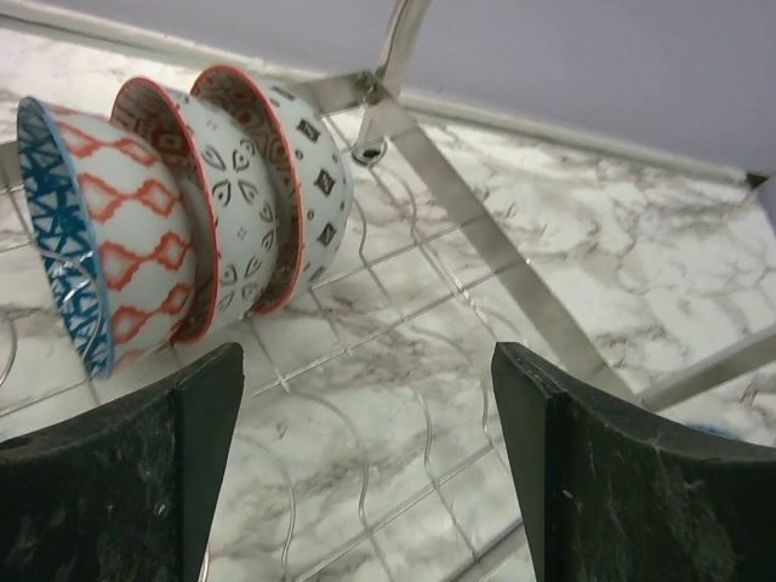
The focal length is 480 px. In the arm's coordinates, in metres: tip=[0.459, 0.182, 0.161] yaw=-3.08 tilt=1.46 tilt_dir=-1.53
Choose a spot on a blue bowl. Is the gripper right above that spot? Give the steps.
Blue bowl: pixel (66, 239)
Where the gripper would land: (321, 462)
Error right in the picture ≈ -0.142 m
Error up in the picture ≈ 0.090 m
Picture right, in the arm's axes = (cos(yaw), sin(yaw)) = (cos(-3.08), sin(-3.08)) = (-0.998, -0.062)
Picture up, in the arm's axes = (-sin(yaw), cos(yaw)) = (0.062, -0.998)
Move = error right · picture right + error up · picture up = -0.142 · (-0.998, -0.062) + 0.090 · (0.062, -0.998) = (0.147, -0.081) m
Goal = tip + move = (0.459, 0.182) + (0.147, -0.081) = (0.606, 0.101) m
Distance to move = √(0.147² + (-0.081)²) = 0.168 m
Lined up (within 0.02 m)? 0.168 ≥ 0.02, so no
